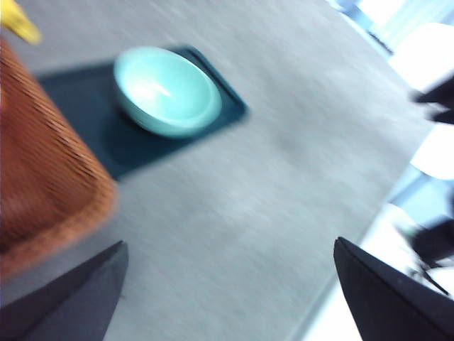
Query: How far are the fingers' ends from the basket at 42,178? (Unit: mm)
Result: 257 millimeters
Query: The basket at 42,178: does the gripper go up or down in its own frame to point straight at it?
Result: down
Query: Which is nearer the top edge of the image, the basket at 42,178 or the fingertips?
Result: the basket at 42,178
